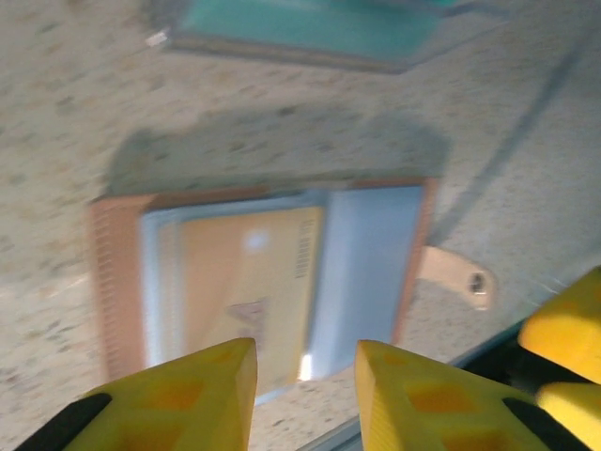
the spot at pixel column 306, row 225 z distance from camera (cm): 14.2
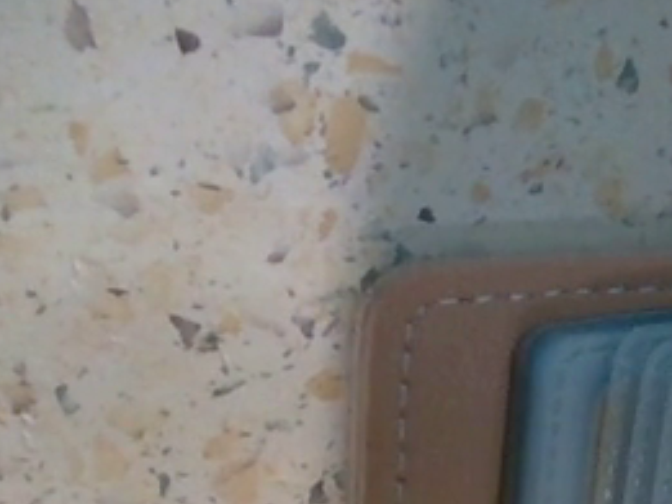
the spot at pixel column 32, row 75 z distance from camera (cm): 6.9
